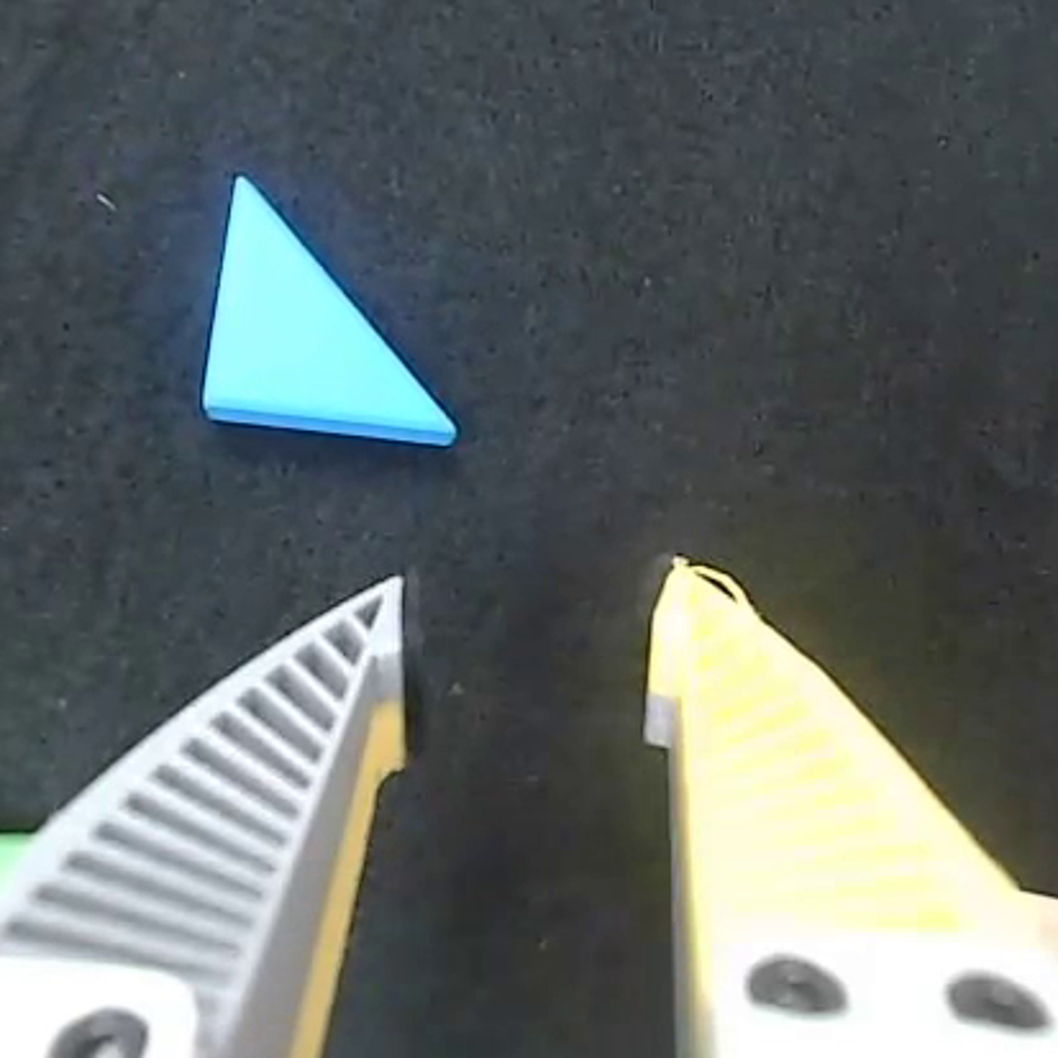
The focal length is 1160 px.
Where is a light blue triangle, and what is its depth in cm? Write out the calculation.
Pixel: (306, 336)
Endpoints: (213, 420), (352, 303)
Apparent size = √((352 − 213)² + (420 − 303)²) = 182 px
Physical size ≈ 2.5 cm
Depth = focal length × physical size ÷ apparent size = 1160 × 2.5 ÷ 182 = 15.9 cm
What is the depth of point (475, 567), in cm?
16.2
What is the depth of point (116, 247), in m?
0.17
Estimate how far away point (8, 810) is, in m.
0.15
